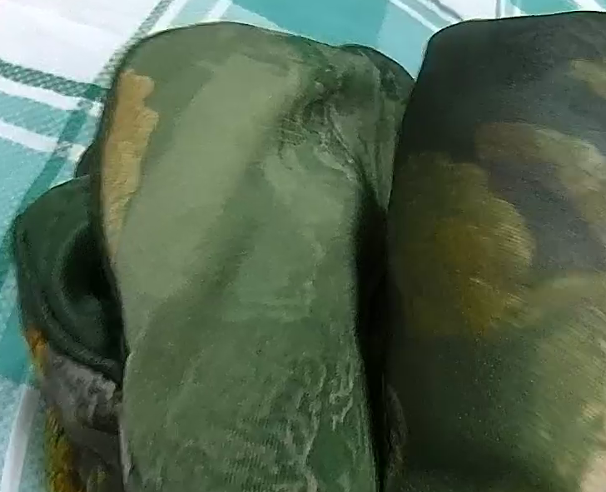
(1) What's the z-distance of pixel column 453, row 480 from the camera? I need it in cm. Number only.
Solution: 6.0
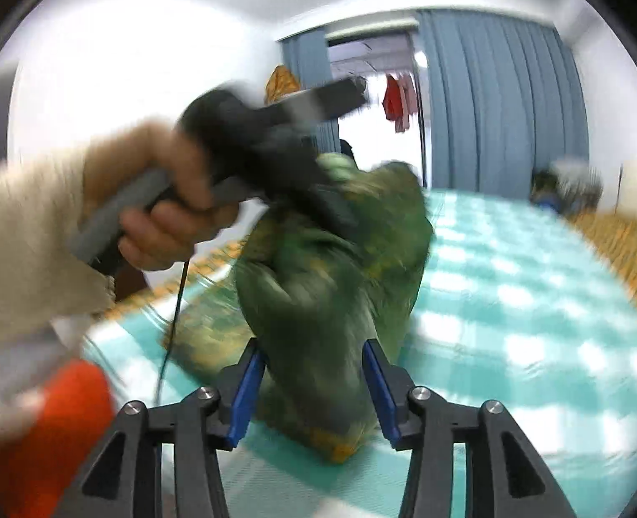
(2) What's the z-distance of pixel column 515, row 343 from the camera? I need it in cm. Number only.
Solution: 30.8
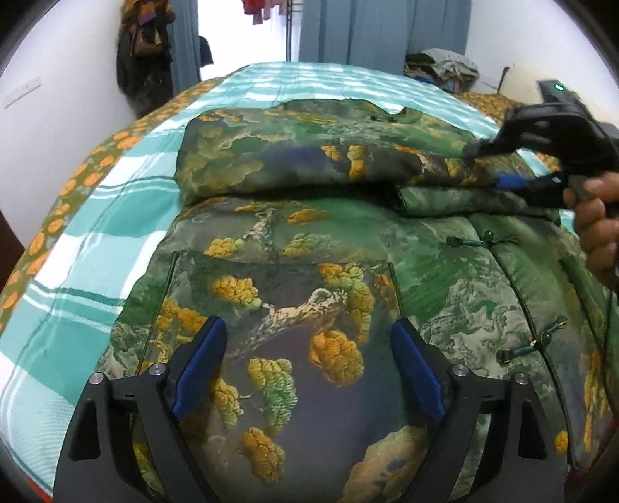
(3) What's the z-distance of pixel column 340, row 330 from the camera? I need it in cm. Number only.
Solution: 10.8
